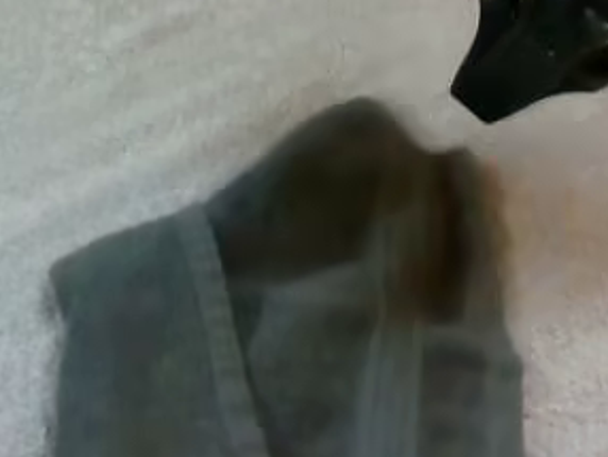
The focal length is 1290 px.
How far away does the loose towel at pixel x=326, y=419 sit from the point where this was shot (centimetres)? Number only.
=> 48.3
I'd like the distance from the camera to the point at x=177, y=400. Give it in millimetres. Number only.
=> 473
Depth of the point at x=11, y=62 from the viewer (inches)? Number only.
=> 23.1
